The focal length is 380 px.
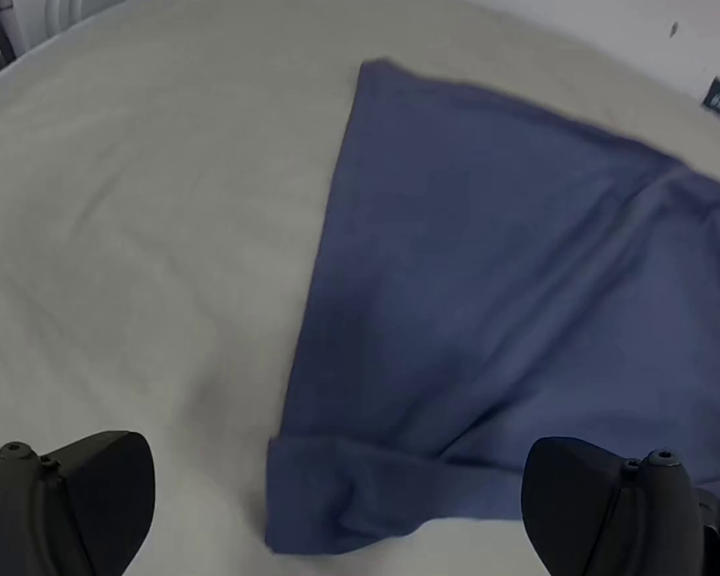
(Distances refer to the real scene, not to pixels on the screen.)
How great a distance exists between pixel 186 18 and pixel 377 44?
0.332 metres

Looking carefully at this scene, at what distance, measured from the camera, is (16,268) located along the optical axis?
196 mm

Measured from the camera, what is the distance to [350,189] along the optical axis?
0.272 m

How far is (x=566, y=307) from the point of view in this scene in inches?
9.34

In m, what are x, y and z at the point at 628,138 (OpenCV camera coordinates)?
(0.358, -0.188, 0.392)

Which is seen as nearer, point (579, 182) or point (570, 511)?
point (570, 511)

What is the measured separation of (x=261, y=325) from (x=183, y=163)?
0.162 metres

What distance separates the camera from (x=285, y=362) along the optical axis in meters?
0.195

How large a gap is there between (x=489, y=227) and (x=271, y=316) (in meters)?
0.171

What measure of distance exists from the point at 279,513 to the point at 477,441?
10.2 centimetres

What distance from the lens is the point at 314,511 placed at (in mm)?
152

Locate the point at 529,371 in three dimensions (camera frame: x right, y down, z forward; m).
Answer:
(0.100, 0.050, 0.207)

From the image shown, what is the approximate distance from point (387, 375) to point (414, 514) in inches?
2.87

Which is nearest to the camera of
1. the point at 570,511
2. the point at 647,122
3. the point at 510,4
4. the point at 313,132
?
the point at 570,511

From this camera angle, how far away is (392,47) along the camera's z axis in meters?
0.448

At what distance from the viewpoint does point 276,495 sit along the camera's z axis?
0.154 metres

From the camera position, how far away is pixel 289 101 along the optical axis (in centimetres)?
33.4

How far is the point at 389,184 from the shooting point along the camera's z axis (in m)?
0.280

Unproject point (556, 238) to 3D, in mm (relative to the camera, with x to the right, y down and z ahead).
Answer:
(156, -37, 273)

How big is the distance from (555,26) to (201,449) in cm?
121.6

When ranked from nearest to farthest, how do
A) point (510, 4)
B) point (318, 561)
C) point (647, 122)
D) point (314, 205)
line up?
1. point (318, 561)
2. point (314, 205)
3. point (647, 122)
4. point (510, 4)

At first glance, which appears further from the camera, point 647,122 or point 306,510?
point 647,122

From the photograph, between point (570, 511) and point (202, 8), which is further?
point (202, 8)
